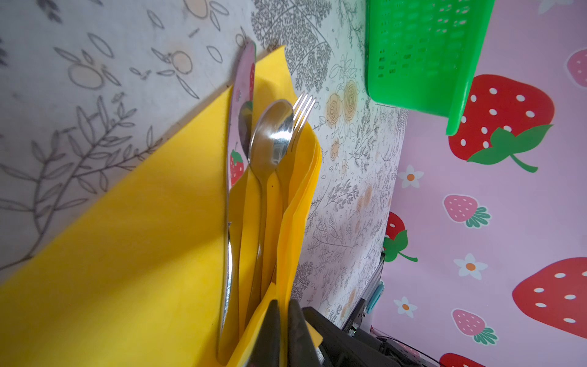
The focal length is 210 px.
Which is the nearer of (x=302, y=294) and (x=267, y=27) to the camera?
(x=267, y=27)

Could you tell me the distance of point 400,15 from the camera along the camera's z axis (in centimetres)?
19.1

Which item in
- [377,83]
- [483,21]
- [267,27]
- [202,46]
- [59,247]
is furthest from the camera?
[377,83]

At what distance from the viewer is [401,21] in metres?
0.192

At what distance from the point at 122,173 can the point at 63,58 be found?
0.036 meters

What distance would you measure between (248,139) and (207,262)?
70 mm

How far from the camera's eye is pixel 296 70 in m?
0.147

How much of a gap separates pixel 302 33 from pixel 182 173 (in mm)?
124

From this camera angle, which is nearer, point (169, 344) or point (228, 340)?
point (169, 344)

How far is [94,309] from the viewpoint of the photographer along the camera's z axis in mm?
80

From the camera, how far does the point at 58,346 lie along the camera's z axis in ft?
0.241

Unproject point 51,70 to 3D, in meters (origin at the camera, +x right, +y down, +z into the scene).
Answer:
(-0.069, -0.034, 0.061)

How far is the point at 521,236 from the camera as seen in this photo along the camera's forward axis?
18.28 inches

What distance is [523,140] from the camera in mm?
440

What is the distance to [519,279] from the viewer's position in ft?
1.567

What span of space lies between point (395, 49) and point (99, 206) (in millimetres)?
262

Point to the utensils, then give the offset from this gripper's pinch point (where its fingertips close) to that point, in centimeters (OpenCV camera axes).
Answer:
(270,152), offset (-0.9, -7.4, 3.0)

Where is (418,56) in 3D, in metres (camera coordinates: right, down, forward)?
(0.127, -0.122, 0.195)
